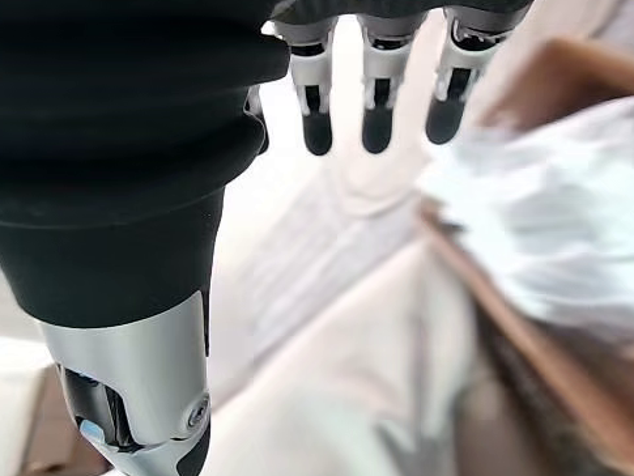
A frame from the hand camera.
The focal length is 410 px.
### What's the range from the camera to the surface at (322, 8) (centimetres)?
Close to 10.2 cm.

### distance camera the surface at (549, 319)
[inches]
It's roughly 16.7 in from the lens.

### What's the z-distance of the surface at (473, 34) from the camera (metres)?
It's roughly 0.121 m from the lens.

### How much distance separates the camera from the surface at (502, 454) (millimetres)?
It's about 387 mm away.

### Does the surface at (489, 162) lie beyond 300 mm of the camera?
yep

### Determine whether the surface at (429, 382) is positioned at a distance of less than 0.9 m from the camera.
yep

